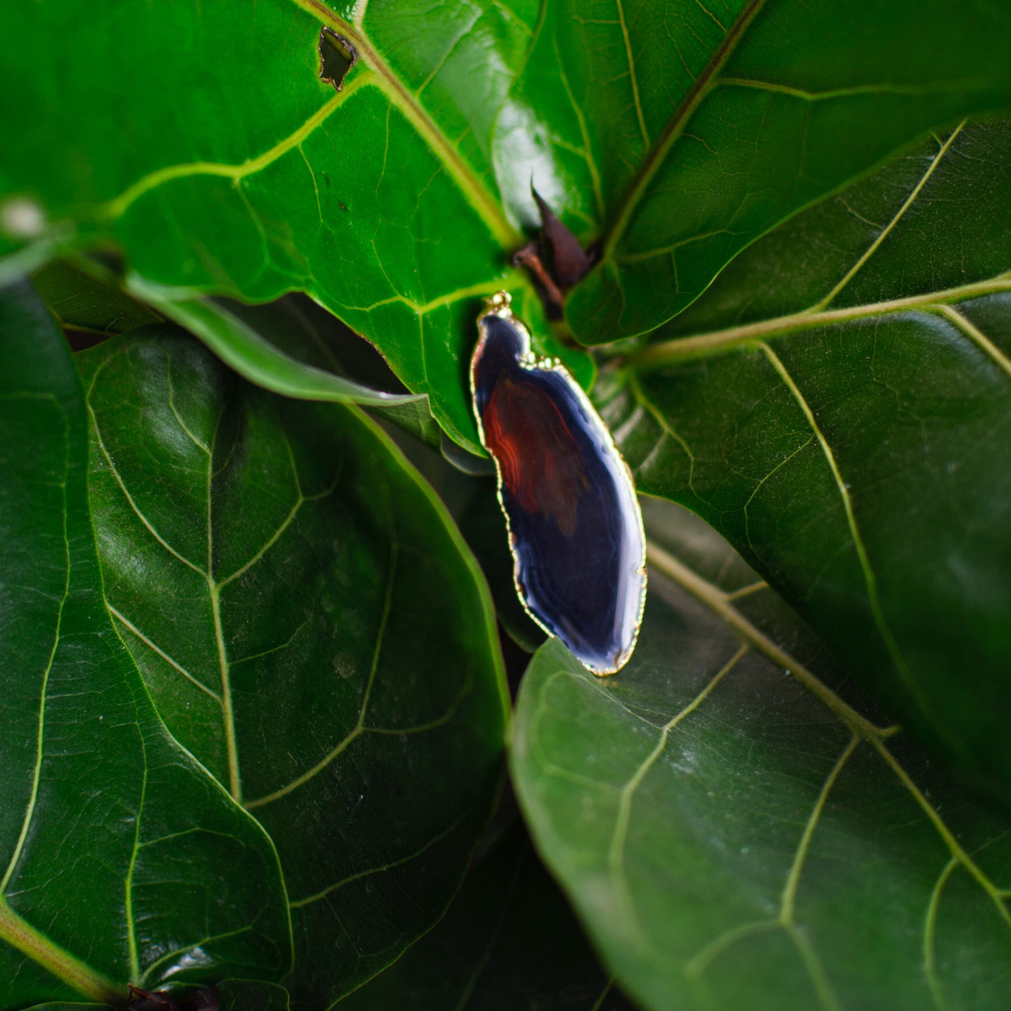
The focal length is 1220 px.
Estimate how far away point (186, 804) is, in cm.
23.7
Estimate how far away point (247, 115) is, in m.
0.22
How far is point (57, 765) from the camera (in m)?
0.23
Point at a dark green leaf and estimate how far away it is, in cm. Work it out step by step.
Position in the image: (302, 636)
Edges: (161, 327), (429, 924)
Span in pixels = √((429 - 161)² + (924 - 327)²) = 654 px
Actual span ≈ 13.3 cm
Depth = focal length · actual span / span in pixels = 1220 · 13.3 / 654 = 24.8 cm
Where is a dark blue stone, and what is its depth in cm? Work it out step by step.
Position in the image: (559, 495)
Edges: (495, 298), (617, 668)
Span in pixels = √((617 - 495)² + (668 - 298)²) = 390 px
Actual span ≈ 7.4 cm
Depth = focal length · actual span / span in pixels = 1220 · 7.4 / 390 = 23.1 cm
